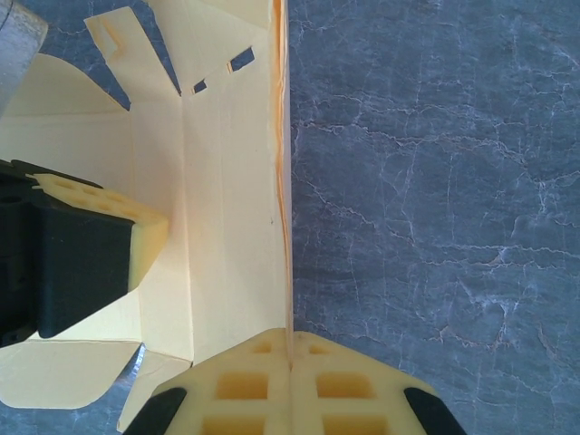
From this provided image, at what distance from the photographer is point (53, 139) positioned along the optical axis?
21.1 cm

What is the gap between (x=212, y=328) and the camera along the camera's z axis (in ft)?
0.635

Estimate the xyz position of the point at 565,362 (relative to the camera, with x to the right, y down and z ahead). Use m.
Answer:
(0.156, 0.085, 0.201)

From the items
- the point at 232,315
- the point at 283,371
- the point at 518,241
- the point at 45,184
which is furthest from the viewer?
the point at 518,241

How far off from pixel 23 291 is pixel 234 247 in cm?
8.8

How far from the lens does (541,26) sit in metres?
0.207

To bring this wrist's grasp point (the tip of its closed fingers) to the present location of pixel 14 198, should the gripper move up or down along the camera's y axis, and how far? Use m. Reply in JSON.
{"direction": "up", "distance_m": 0.041}

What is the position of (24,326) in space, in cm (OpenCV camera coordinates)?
(-10.7, 4.4, 13.9)

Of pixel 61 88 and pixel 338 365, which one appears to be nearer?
pixel 338 365

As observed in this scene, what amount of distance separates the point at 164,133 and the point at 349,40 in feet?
0.407

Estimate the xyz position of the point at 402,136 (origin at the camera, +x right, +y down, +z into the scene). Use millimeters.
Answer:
(65, -47, 211)

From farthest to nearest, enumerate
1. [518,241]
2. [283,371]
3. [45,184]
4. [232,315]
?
1. [518,241]
2. [232,315]
3. [45,184]
4. [283,371]

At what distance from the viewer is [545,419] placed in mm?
201

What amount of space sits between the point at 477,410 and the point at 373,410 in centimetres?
19.1

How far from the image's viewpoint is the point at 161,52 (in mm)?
222

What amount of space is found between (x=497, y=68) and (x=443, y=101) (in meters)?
0.038

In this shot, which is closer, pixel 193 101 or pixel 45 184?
pixel 45 184

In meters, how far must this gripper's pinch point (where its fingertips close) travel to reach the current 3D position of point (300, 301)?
0.120

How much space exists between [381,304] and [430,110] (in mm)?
119

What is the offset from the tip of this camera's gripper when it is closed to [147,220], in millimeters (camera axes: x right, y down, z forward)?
(-69, -32, 71)

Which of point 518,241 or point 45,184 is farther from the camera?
point 518,241

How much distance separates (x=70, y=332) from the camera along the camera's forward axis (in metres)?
0.216

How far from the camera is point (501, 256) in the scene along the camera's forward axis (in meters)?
0.205

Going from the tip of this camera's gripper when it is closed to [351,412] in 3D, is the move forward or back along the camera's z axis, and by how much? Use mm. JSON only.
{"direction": "back", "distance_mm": 35}

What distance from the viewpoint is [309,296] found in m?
0.212

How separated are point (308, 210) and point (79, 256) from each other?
0.121 metres

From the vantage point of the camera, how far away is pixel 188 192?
0.199 metres
